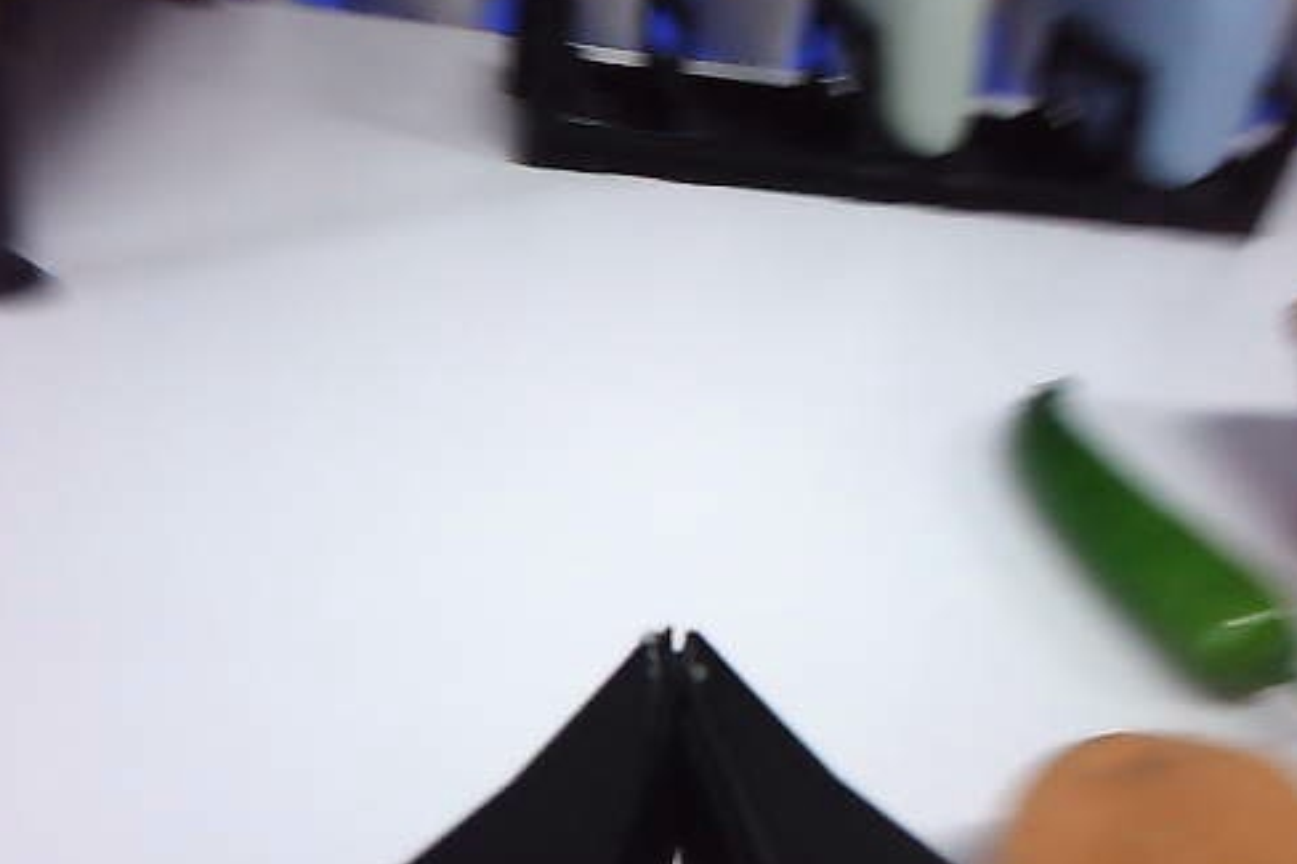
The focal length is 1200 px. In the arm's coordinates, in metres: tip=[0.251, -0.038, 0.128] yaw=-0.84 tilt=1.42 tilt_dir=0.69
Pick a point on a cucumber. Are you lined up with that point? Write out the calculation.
Cucumber: pixel (1149, 551)
Where the gripper would land if lowered straight down: below the image
Error right in the image ≈ 0.155 m
Error up in the image ≈ 0.175 m
Image right, in the arm's axes = (cos(yaw), sin(yaw)) = (cos(-0.84), sin(-0.84)) = (0.667, -0.745)
Image up, in the arm's axes = (-sin(yaw), cos(yaw)) = (0.745, 0.667)
Move = error right · image right + error up · image up = 0.155 · (0.667, -0.745) + 0.175 · (0.745, 0.667) = (0.234, 0.001) m
Goal = tip + move = (0.251, -0.038) + (0.234, 0.001) = (0.485, -0.037) m
Distance to move = √(0.234² + 0.001²) = 0.234 m
Lined up (within 0.02 m)? 0.234 ≥ 0.02, so no
